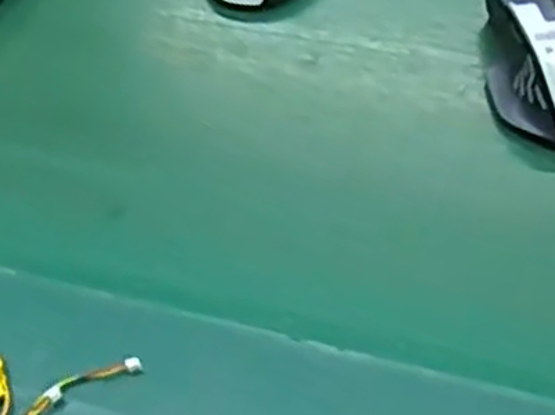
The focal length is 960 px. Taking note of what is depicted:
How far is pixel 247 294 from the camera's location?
18.72 inches

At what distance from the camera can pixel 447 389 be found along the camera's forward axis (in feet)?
1.248

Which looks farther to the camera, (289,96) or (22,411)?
(289,96)

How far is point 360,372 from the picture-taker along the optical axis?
1.269 ft

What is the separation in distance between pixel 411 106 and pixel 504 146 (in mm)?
50

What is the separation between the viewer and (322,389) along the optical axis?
38.2cm

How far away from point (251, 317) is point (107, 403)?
103 millimetres

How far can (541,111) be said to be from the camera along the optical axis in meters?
0.458

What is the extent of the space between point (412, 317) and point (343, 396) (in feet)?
0.329

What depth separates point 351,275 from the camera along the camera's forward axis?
0.473 m

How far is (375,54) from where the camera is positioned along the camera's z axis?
0.509 m

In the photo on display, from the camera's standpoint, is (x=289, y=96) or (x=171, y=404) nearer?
(x=171, y=404)

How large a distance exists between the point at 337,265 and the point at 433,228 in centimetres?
5.0

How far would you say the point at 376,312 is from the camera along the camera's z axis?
0.471m

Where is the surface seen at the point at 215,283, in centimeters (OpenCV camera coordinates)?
(-3.1, 3.8, 48.1)

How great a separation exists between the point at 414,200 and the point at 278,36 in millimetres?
123

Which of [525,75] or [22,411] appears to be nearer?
[22,411]

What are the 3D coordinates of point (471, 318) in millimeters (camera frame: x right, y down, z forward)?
(95, 54, 475)

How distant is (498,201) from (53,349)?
223mm

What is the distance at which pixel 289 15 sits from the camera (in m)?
0.539

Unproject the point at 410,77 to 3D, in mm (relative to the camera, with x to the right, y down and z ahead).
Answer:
(68, -67, 494)
